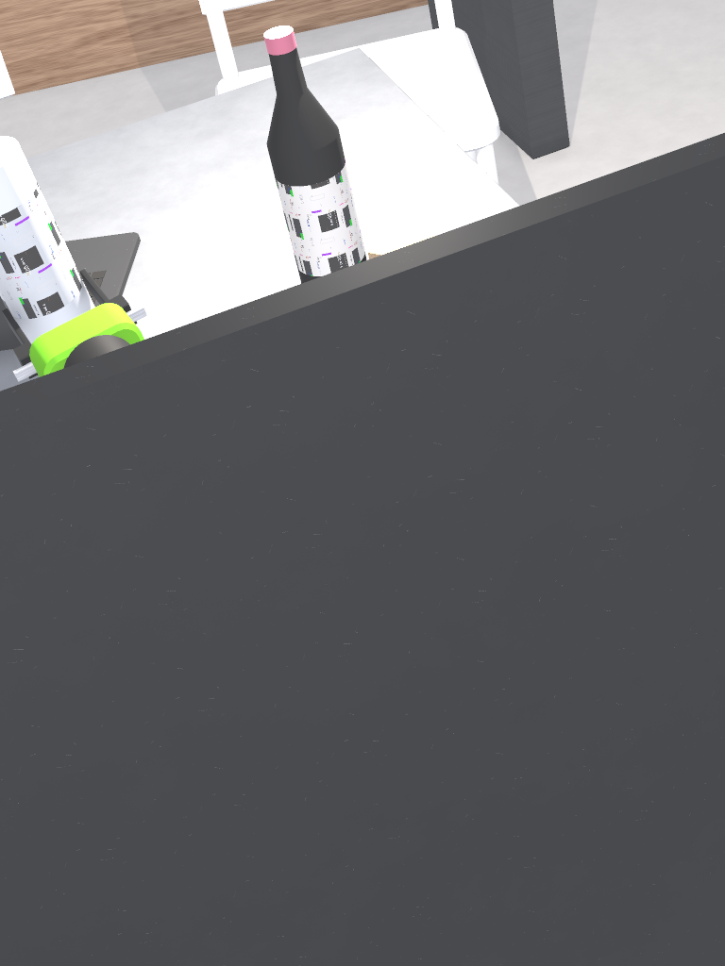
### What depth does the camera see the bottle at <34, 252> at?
Approximately 1.43 m.

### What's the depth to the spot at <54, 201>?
Approximately 2.03 m.

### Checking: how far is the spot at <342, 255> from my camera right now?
1.67 m, roughly.

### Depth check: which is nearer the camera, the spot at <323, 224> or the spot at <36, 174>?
The closer one is the spot at <323, 224>.

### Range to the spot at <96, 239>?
Depth: 1.91 m.

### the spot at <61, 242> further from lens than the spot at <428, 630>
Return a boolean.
True

